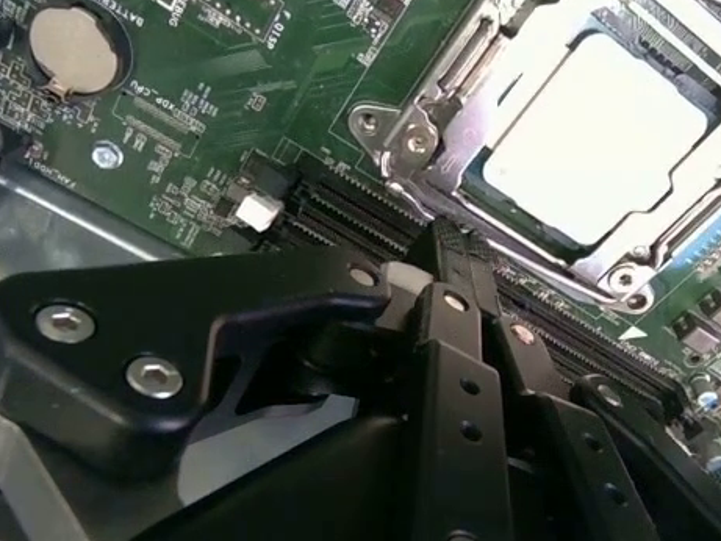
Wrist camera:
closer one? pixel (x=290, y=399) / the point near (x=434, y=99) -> It's pixel (x=290, y=399).
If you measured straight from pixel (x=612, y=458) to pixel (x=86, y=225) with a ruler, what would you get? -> Straight line: 145 mm.
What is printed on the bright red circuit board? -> The circuit board is green, not red.
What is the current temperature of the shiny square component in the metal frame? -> The photo cannot show its temperature.
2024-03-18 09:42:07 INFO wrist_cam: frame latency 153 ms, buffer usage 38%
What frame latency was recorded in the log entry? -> The recorded frame latency was 153 ms.
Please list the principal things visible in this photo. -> The photo shows a motherboard with a processor in its socket, a coin-cell battery, long black slots, a hex-headed screw and a black mechanical gripper.
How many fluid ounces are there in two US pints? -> 32 US fluid ounces.
